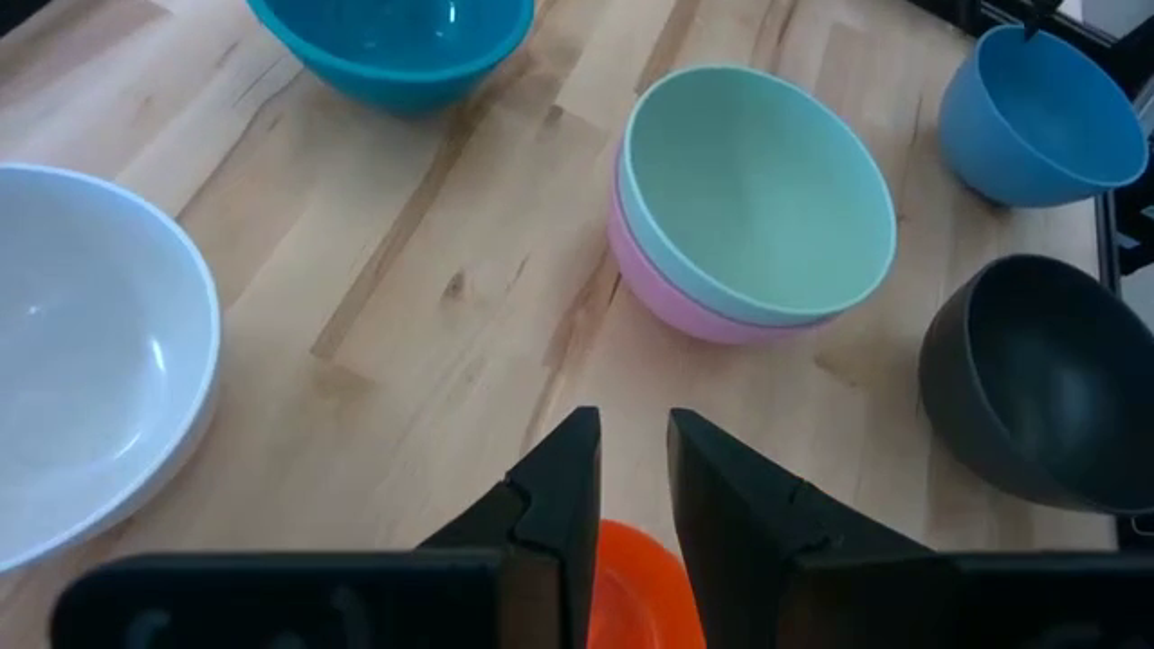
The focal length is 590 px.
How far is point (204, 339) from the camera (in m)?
0.23
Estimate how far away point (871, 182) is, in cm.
30.8
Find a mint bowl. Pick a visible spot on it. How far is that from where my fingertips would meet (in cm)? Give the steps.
Where the fingertips would meet: at (636, 432), depth ≈ 11.0 cm
Mint bowl: at (758, 188), depth ≈ 35.2 cm
Ahead = object depth − fingertip depth = 35.2 − 11.0 = 24.2 cm
Right of the fingertips ≈ 9.6 cm
Down from the fingertips ≈ -10.5 cm
Distance = √(ahead² + right² + down²) = √(24.2² + 9.6² + (-10.5)²) = 28.1 cm
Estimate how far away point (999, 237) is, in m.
0.46
